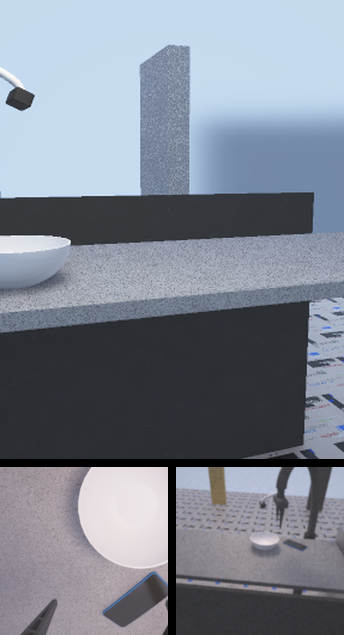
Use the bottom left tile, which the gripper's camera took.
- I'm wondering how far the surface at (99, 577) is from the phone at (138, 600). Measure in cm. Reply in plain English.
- ~10.2 cm
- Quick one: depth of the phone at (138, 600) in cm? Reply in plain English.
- Looks like 33.4 cm.
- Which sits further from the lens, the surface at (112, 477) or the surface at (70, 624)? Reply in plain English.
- The farther one is the surface at (70, 624).
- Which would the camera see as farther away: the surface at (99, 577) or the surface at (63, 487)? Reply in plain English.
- The surface at (99, 577) is further away.
